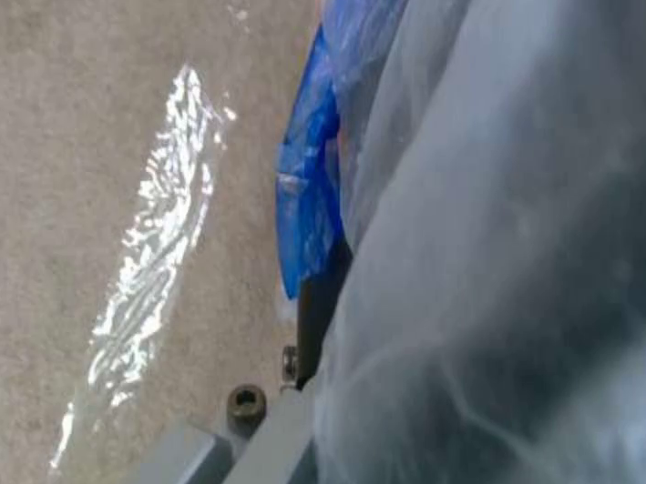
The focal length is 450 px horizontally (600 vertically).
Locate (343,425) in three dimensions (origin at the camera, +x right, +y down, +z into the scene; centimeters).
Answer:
(0.4, 2.5, 7.8)

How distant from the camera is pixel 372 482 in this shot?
0.074m

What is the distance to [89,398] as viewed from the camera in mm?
281

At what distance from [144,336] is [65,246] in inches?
2.56

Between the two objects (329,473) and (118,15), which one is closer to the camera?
(329,473)

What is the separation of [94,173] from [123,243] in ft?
0.124

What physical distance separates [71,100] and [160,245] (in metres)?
0.087

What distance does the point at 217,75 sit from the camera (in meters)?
0.304

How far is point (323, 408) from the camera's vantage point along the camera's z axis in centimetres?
8.4

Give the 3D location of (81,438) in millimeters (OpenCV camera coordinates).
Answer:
(-156, 95, 279)

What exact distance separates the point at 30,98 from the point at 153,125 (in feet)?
0.240

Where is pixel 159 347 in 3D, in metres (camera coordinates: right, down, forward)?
(-0.109, 0.053, 0.293)

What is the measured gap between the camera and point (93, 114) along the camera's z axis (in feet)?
0.928

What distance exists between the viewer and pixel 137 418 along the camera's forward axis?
28.9 centimetres

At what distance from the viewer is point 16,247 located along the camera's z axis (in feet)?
0.885

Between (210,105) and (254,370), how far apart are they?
0.463 ft

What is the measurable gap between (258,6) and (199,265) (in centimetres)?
14.1

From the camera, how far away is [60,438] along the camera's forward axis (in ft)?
0.904

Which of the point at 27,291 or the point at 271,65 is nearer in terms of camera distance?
the point at 27,291

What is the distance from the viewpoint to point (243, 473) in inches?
2.98
